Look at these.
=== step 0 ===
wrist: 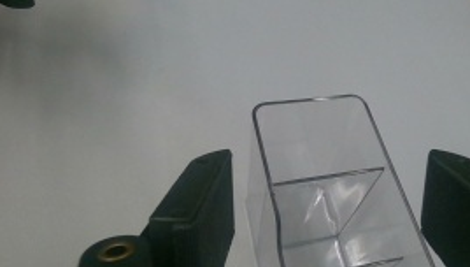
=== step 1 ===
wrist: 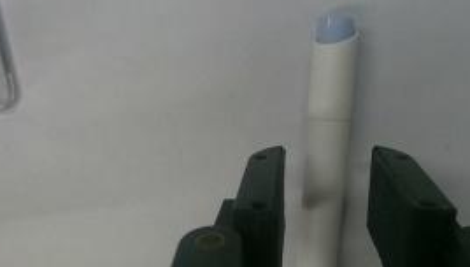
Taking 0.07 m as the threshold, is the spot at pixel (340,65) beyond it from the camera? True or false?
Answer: True
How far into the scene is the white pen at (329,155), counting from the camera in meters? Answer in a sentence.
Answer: That's 0.106 m.
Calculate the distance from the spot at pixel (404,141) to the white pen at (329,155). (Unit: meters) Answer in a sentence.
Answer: The distance is about 0.023 m.
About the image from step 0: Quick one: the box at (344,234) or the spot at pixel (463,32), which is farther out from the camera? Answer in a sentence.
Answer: The spot at pixel (463,32) is deeper.
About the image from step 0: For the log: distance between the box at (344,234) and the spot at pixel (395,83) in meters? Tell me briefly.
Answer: 0.168 m or so.
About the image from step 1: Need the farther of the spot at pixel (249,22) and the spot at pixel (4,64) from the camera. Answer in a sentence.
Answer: The spot at pixel (4,64) is further away.
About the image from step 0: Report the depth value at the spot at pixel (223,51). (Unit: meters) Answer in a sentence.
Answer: The spot at pixel (223,51) sits about 0.362 m away.
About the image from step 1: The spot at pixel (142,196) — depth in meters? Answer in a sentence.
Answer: That's 0.138 m.
